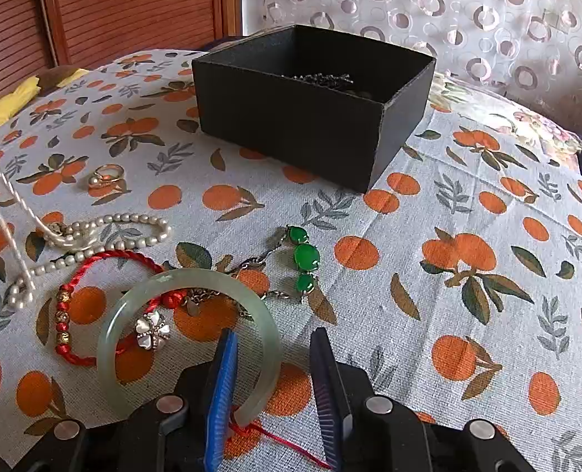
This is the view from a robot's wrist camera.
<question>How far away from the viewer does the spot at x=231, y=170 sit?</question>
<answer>7.9 inches, roughly.</answer>
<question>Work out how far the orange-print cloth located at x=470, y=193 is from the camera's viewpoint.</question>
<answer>About 7.8 inches from the camera.</answer>
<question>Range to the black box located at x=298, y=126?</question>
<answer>About 7.1 inches.</answer>
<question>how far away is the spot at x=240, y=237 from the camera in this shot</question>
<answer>The spot at x=240, y=237 sits about 6.5 inches away.</answer>
